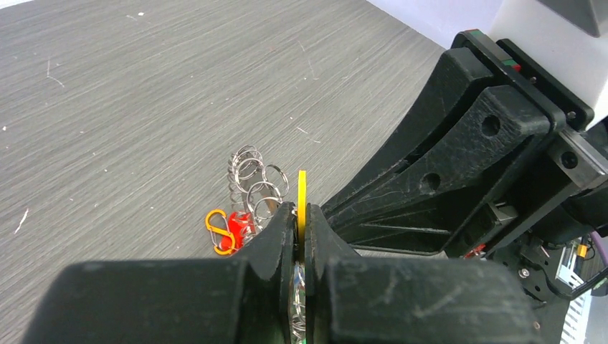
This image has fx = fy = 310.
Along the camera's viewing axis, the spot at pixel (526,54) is 11.9cm out.
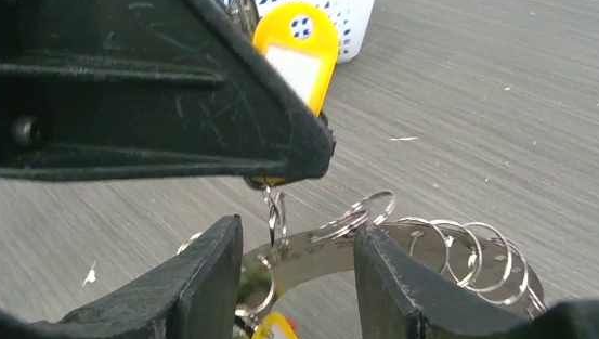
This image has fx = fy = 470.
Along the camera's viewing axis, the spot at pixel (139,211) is 41.4cm out.
